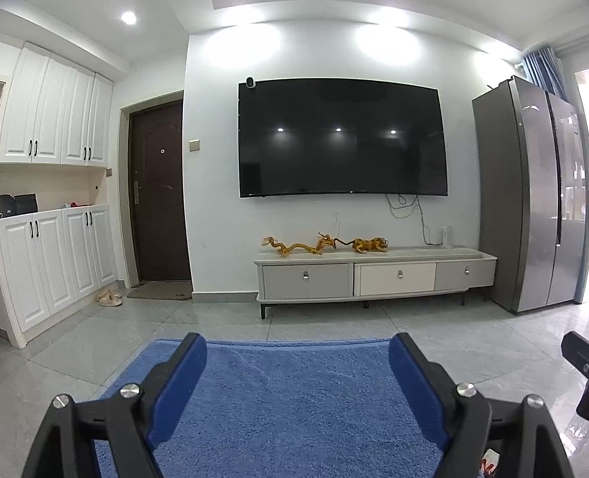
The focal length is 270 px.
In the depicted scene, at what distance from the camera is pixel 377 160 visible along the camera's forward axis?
1825 millimetres

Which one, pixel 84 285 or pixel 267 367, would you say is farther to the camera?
pixel 84 285

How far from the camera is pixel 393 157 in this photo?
1.816m

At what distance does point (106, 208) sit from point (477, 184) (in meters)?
3.559

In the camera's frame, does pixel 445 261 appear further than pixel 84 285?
No

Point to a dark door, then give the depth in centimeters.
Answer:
[157,194], 256.4 centimeters

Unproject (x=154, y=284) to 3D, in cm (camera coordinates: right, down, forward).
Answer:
(-147.9, 45.8, 254.8)

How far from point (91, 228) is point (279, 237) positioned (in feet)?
6.149

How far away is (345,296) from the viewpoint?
5.721 feet

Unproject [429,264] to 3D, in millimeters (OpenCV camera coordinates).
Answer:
(941, 165, 1705)

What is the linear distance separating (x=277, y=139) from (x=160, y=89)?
1.556 meters

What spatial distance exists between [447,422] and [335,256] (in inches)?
67.78

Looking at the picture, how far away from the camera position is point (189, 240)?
2.013 m

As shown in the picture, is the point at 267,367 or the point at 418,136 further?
the point at 418,136

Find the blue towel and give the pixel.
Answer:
[298, 430]

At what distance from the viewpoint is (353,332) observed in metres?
1.530

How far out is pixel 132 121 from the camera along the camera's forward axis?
2.452 m

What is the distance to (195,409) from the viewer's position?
1.149 ft

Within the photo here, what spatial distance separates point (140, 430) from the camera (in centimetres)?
5.8
